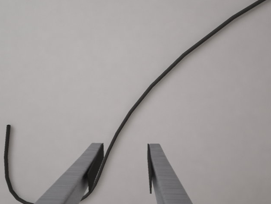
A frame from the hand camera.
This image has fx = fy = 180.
Q1. The spot at pixel (6, 99) is less than 480 millimeters from camera, true?
A1. Yes

Q2. Would you say the spot at pixel (141, 151) sits under 200 millimeters away from the camera?
A2. No

Q3. Find the real distance, not the image one, between the spot at pixel (29, 157) and the spot at pixel (21, 179). Report lengths in millimeters.
A3. 39

Q4. Estimate the distance from the camera to the spot at pixel (29, 157). Report lengths in millimeters.
A4. 256

Q5. The spot at pixel (14, 163) — depth? Report lengths in millimeters.
A5. 259

Q6. what depth is the spot at pixel (21, 179) at
Report lengths in millimeters.
A6. 263

Q7. Compute the depth of the spot at pixel (254, 55) in camera coordinates. Report lengths in millimeters.
A7. 214

